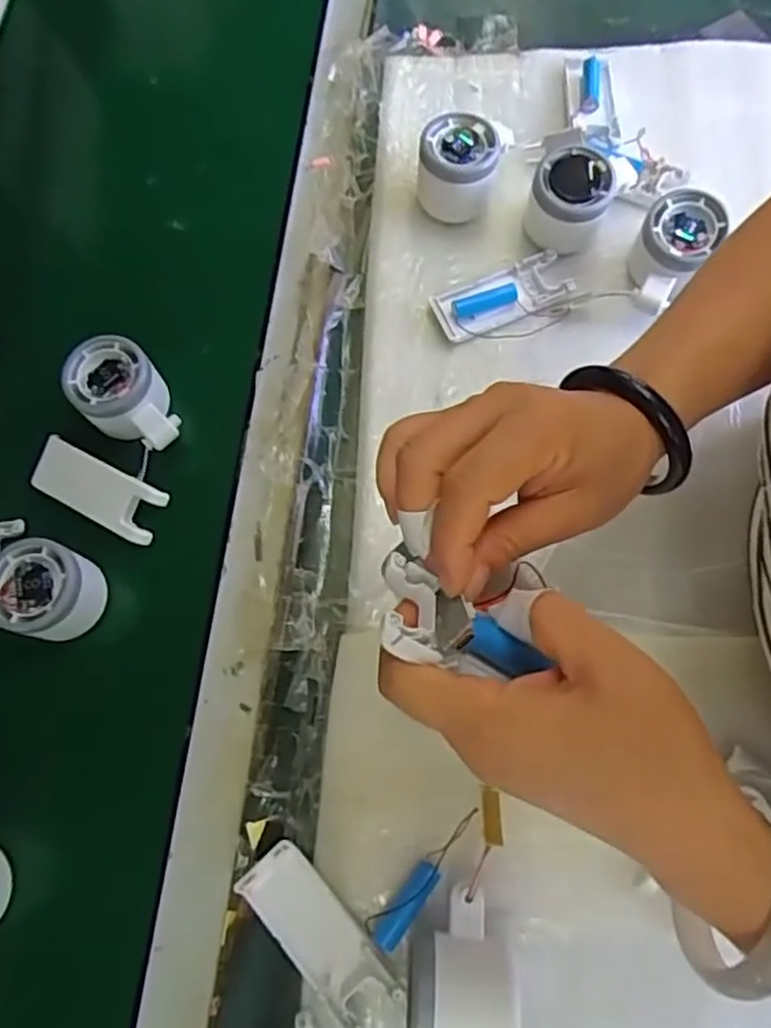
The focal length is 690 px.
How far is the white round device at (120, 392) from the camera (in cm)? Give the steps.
Opposite edges: (78, 345), (165, 448)
True size: about 9.4 cm
Size in pixels = sqrt((165 - 78)^2 + (448 - 345)^2) = 135 px
Depth = focal length * true size / size in pixels = 690 * 9.4 / 135 = 48.0 cm
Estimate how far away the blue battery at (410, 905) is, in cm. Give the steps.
Opposite edges: (432, 861), (377, 947)
True size: about 5.7 cm
Size in pixels = sqrt((432 - 377)^2 + (947 - 861)^2) = 102 px
Depth = focal length * true size / size in pixels = 690 * 5.7 / 102 = 38.6 cm
